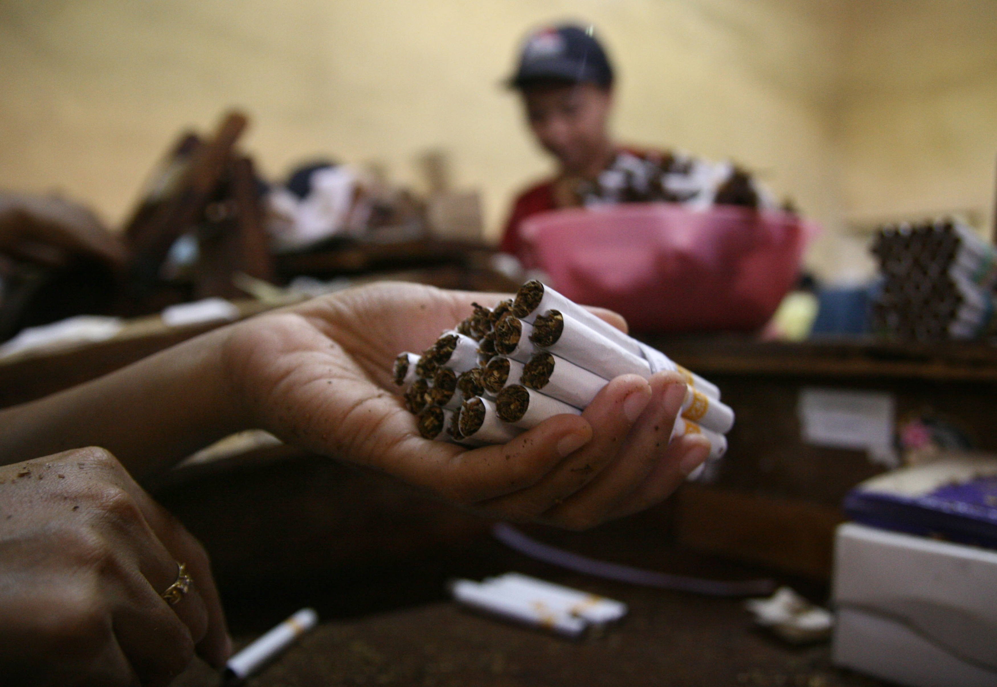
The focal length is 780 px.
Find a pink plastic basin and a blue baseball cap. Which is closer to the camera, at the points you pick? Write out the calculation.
Pink plastic basin: pixel (672, 261), depth ≈ 110.2 cm
Blue baseball cap: pixel (562, 58), depth ≈ 154.6 cm
Compare the depths: 110.2 < 154.6
Closer to the camera: pink plastic basin
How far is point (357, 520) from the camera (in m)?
1.219
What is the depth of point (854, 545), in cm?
82.5
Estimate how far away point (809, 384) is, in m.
1.137
